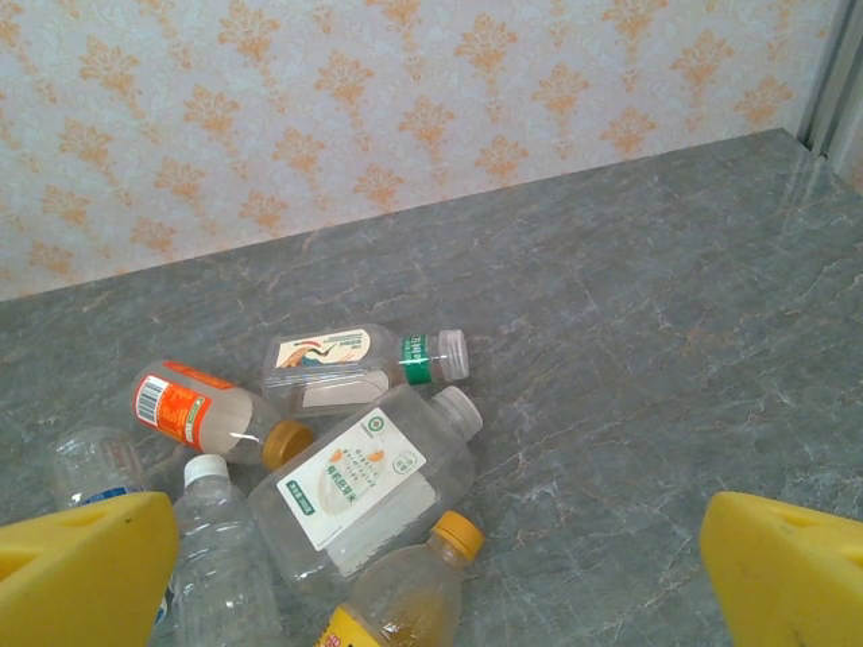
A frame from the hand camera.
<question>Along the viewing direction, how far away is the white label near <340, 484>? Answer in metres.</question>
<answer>Around 0.35 metres.</answer>
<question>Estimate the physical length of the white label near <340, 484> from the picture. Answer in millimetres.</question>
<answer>85 millimetres.</answer>
